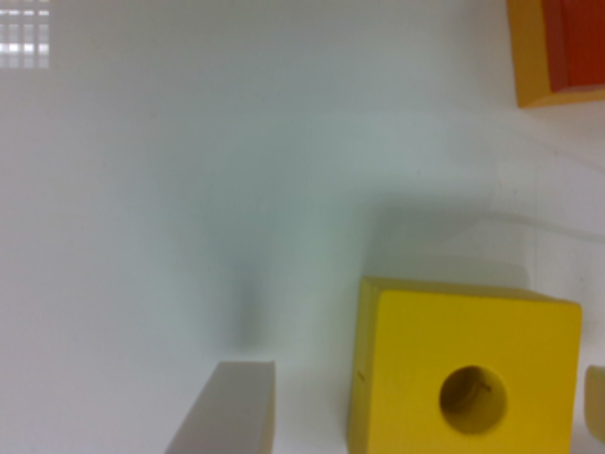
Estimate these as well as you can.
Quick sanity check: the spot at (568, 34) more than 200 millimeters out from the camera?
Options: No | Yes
No
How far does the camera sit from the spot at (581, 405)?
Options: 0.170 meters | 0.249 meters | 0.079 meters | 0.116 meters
0.170 meters
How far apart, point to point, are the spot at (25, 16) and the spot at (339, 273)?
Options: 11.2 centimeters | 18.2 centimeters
11.2 centimeters
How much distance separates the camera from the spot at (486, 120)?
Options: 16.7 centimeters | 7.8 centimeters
16.7 centimeters
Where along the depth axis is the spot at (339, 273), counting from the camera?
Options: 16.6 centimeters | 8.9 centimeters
16.6 centimeters
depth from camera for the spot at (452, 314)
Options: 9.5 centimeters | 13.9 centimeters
13.9 centimeters
